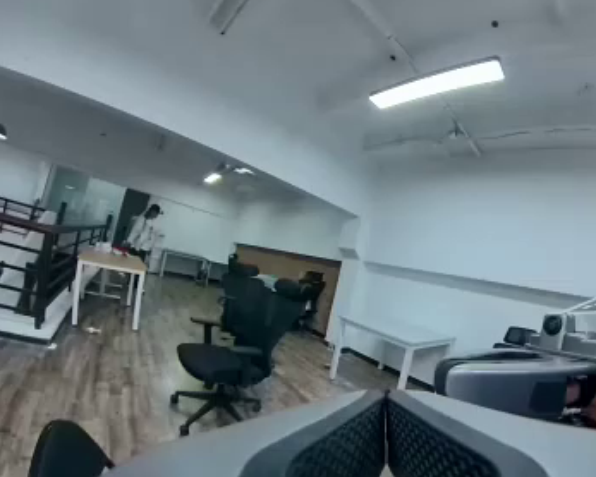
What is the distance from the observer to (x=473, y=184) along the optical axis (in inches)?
101.39

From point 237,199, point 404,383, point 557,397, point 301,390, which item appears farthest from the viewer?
point 237,199

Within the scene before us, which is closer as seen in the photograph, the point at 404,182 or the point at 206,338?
the point at 206,338

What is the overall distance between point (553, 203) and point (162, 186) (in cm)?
731.0

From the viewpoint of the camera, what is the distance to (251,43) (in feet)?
8.588

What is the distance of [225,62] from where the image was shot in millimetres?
2644

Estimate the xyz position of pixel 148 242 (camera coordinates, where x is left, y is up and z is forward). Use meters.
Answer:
(2.938, -0.039, 5.120)

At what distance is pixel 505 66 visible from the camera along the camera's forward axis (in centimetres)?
152.9

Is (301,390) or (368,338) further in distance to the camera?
(368,338)

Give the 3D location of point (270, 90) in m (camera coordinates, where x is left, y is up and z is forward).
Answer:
(0.385, 1.707, 2.937)

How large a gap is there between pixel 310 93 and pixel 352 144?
3.069 feet

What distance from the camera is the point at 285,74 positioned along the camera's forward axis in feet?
9.804

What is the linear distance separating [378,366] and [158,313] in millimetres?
3319

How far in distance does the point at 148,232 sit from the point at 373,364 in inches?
185.46

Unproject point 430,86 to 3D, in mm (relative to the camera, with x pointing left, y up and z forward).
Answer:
(-936, 1218, 1702)

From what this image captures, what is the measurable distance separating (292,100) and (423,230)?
2.286 metres

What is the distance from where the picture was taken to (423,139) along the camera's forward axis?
2.792 m

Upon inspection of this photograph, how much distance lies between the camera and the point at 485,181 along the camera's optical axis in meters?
2.455

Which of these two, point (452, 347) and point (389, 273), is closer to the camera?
point (452, 347)

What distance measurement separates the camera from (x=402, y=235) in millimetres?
3245

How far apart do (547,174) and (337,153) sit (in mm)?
2614

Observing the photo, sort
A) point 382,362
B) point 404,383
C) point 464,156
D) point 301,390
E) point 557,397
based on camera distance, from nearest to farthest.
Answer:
point 557,397 → point 404,383 → point 301,390 → point 464,156 → point 382,362

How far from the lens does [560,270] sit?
159.7cm
